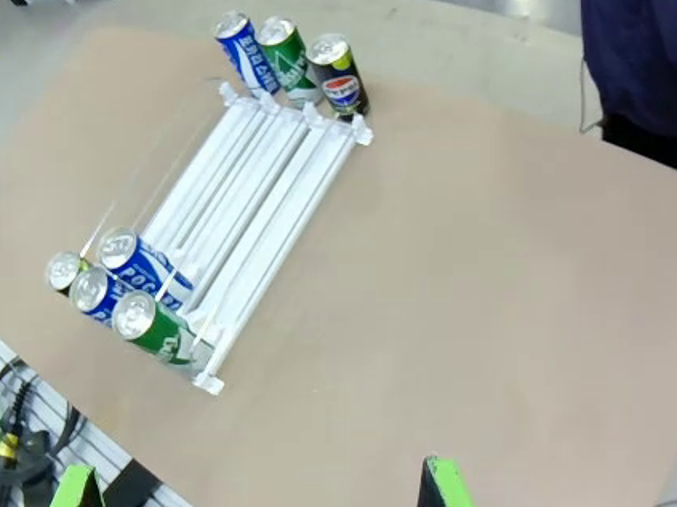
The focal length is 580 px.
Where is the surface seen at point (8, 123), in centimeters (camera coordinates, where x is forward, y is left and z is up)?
(260.3, 167.2, 69.6)

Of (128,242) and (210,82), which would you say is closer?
(128,242)

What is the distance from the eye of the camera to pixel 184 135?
0.84m

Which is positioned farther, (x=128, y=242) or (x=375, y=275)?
(x=375, y=275)

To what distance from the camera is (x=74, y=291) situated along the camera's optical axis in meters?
0.58

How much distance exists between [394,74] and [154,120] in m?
1.28

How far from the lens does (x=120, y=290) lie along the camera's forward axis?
59.4 cm

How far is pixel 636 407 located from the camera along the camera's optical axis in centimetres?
51.6

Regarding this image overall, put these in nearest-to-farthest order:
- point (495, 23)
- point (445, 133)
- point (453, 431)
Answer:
point (453, 431) < point (445, 133) < point (495, 23)

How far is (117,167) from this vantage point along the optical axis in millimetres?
853

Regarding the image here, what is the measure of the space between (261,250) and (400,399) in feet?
0.82

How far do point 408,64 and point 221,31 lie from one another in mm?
1371

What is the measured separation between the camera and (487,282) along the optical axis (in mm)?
614

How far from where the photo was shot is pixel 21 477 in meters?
0.79

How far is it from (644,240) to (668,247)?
0.097 ft

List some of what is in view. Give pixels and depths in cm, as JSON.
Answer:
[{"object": "rack", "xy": [244, 199], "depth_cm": 74.3}]

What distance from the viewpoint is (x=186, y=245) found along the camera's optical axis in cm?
73.8

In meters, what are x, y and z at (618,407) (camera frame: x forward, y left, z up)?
(0.521, -0.283, -0.147)
